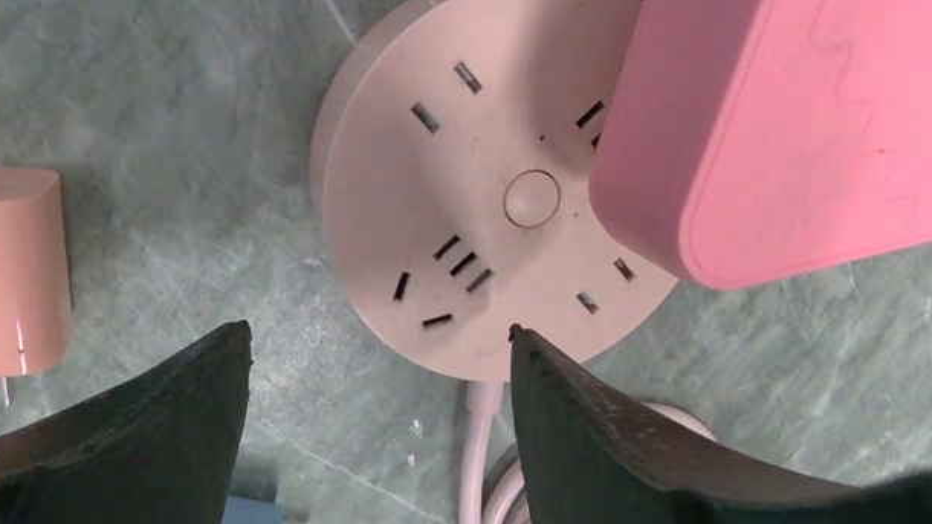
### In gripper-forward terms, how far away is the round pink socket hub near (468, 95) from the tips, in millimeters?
38 mm

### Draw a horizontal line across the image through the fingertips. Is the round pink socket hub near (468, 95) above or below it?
above

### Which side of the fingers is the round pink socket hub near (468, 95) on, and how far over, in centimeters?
1.9 cm right

